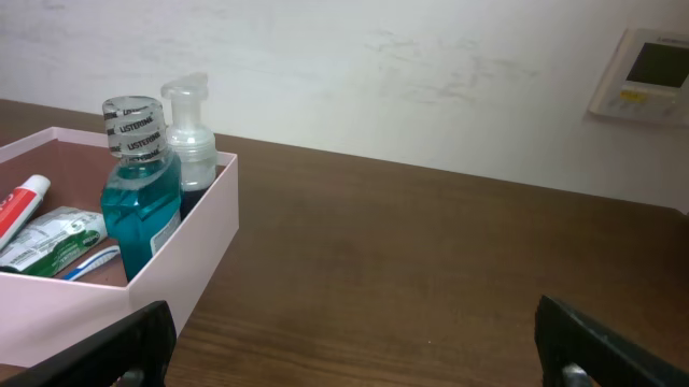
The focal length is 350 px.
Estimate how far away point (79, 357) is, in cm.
6.4
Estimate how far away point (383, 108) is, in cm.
58.8
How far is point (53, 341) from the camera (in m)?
0.223
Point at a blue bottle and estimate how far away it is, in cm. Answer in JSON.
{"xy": [142, 191], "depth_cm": 20.9}
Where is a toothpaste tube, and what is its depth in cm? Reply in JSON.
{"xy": [19, 203], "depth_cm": 29.4}
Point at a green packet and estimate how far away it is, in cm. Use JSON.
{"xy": [66, 231], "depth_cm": 31.2}
